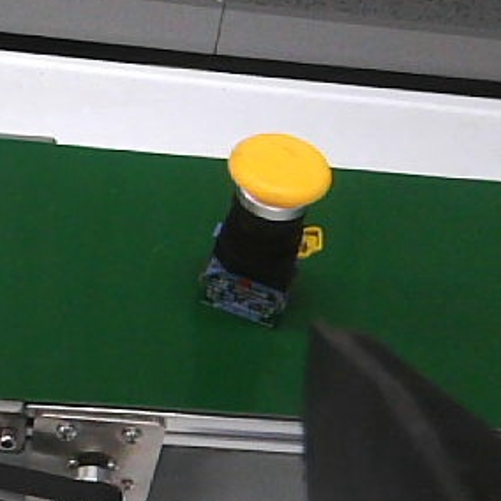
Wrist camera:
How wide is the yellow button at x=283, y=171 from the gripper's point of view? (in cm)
3.8 centimetres
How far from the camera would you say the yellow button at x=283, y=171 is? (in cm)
32.4 centimetres
